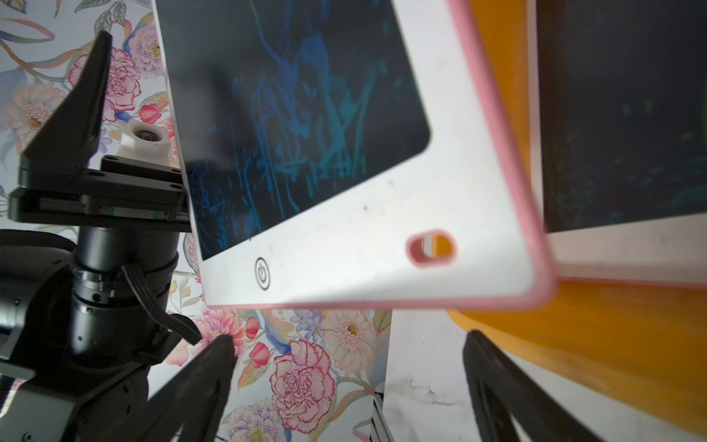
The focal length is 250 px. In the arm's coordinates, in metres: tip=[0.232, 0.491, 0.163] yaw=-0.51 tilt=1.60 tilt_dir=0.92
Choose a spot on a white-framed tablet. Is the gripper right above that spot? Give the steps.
White-framed tablet: pixel (632, 141)
Where the gripper would land: (665, 404)
Offset right in the picture ≈ 0.095 m (measured parallel to the ground, though from here the point appears left of the landing spot)
Offset up in the picture ≈ 0.057 m
Picture right, in the arm's axes = (cos(yaw), sin(yaw)) = (cos(-0.51), sin(-0.51)) = (0.873, -0.488)
Picture up, in the arm's axes = (-sin(yaw), cos(yaw)) = (0.488, 0.873)
Move = offset right * picture right + offset up * picture up = 0.095 * (0.873, -0.488) + 0.057 * (0.488, 0.873) = (0.111, 0.003) m
New position = tip + move = (0.232, 0.491) + (0.111, 0.003) = (0.343, 0.494) m
Distance to move = sqrt(0.111^2 + 0.003^2) = 0.111 m
Lined up (within 0.02 m)? 0.111 >= 0.02, so no
